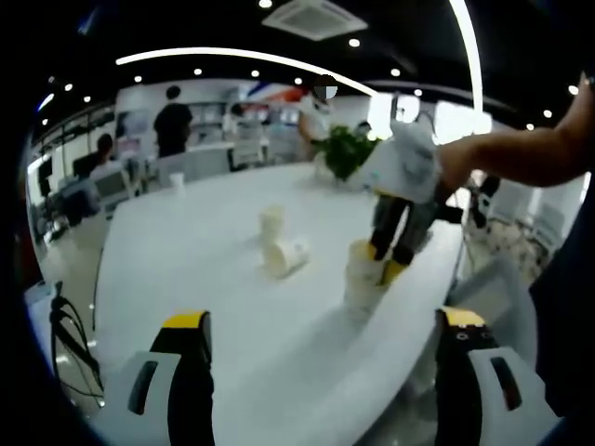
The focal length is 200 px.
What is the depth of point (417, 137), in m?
0.157
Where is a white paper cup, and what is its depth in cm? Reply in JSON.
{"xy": [284, 255], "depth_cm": 46.1}
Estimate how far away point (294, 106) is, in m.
6.178
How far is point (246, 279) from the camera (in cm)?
48.3
